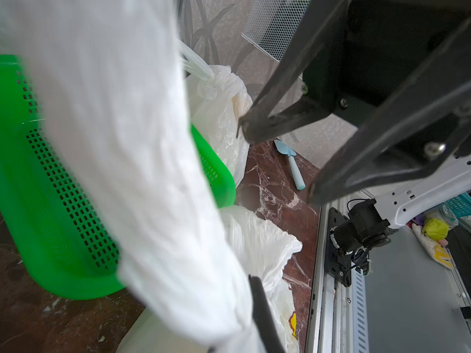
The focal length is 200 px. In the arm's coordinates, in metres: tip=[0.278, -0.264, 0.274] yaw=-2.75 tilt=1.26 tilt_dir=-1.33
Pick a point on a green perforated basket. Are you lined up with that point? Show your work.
Green perforated basket: at (28, 204)
Going straight down, the gripper lands at: (167, 345)
Offset right in the picture: about -0.196 m
Offset up in the picture: about 0.106 m
Picture right, in the arm's axes = (cos(yaw), sin(yaw)) = (cos(-2.75), sin(-2.75)) = (-0.924, -0.382)
Picture up, in the arm's axes = (-sin(yaw), cos(yaw)) = (0.382, -0.924)
Move = offset right * picture right + offset up * picture up = -0.196 * (-0.924, -0.382) + 0.106 * (0.382, -0.924) = (0.222, -0.023) m
Target = tip + move = (0.278, -0.264) + (0.222, -0.023) = (0.500, -0.287) m
Distance to move = sqrt(0.222^2 + (-0.023)^2) = 0.223 m
Lined up (within 0.02 m)? 0.223 >= 0.02, so no
